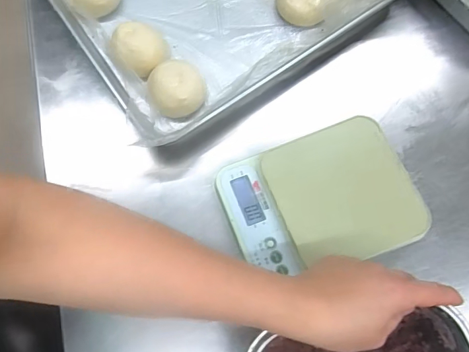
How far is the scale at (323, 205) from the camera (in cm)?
44.8
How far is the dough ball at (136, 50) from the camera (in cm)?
50.7
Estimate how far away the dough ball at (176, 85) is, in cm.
48.9
